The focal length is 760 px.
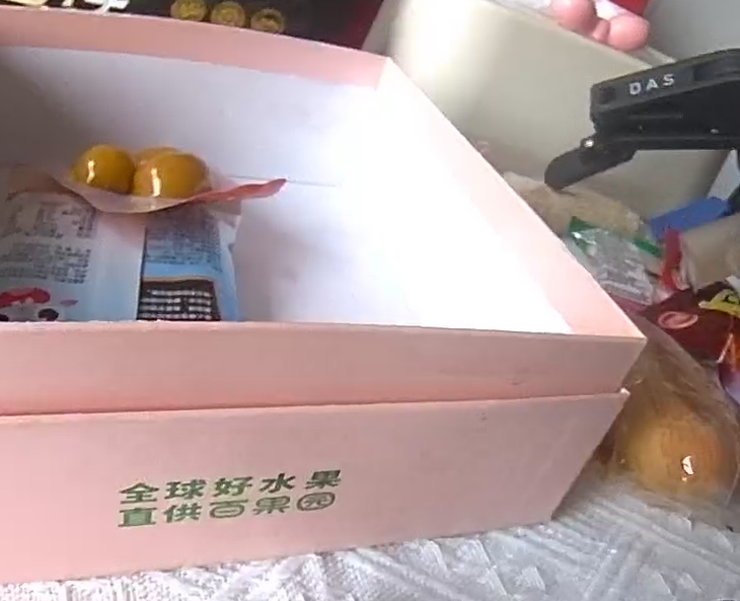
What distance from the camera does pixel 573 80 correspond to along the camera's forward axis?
0.40 metres

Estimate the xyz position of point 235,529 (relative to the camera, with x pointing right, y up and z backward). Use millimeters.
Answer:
(-31, -50, -162)

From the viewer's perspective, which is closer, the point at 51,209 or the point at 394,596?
the point at 394,596

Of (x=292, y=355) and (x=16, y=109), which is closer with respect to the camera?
(x=292, y=355)

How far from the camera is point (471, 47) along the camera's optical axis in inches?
15.23

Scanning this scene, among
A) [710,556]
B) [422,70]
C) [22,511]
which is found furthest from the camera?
[422,70]

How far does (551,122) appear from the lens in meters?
0.41

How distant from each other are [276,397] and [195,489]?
0.03 meters

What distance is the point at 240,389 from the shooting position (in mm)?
140

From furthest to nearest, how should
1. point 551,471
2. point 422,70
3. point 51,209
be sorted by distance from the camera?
point 422,70
point 51,209
point 551,471

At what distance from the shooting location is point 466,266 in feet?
0.83

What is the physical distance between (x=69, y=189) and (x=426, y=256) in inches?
5.21

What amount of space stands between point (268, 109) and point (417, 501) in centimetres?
19.5

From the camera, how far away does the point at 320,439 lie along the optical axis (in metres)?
0.15

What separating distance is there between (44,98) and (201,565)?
199 mm

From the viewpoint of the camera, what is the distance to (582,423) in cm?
18.6

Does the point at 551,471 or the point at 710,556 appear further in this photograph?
the point at 710,556

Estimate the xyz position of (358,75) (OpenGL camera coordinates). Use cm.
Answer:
(-0.8, 9.6, -31.6)

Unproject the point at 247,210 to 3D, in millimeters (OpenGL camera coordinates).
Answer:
(-50, 37, -307)

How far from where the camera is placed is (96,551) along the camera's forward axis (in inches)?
5.91

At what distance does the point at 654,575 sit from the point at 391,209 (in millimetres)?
173

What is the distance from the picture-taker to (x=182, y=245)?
0.805 feet

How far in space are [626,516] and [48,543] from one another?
0.575 ft
